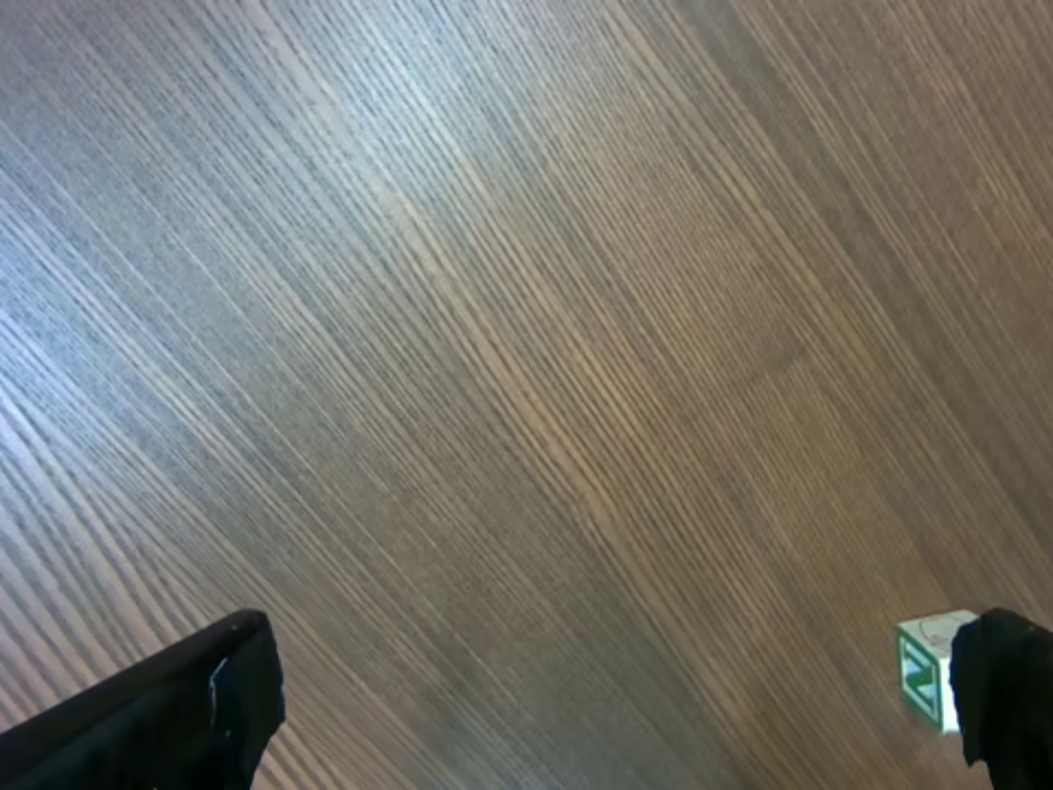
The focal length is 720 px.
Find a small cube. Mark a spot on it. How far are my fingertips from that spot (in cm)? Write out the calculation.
Where the fingertips would meet: at (623, 649), depth ≈ 9.5 cm
Small cube: at (922, 635), depth ≈ 26.4 cm
Forward = object depth - fingertip depth = 26.4 - 9.5 = 16.9 cm
Right of the fingertips ≈ 11.0 cm
Down from the fingertips ≈ 5.5 cm
Straight-line distance = √(forward² + right² + down²) = √(16.9² + 11.0² + 5.5²) = 20.9 cm
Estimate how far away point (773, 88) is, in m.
0.242
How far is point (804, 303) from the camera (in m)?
0.254
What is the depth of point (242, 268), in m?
0.224
